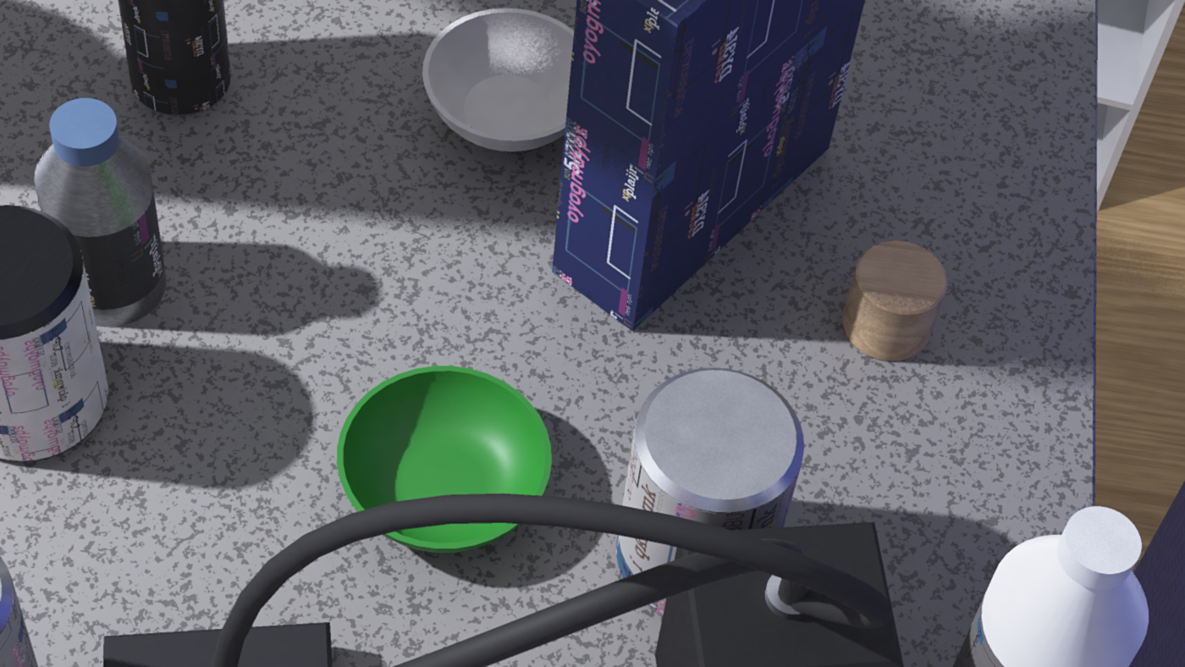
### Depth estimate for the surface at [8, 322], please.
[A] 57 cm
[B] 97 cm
[B] 97 cm

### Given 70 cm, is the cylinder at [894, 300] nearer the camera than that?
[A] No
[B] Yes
[A] No

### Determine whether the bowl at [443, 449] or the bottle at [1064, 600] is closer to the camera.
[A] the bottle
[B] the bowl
[A] the bottle

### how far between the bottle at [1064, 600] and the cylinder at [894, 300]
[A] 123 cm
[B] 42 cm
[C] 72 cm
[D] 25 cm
[D] 25 cm

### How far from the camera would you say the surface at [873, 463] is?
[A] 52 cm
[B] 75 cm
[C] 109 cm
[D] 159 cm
[C] 109 cm

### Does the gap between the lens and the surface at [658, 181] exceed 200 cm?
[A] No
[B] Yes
[A] No

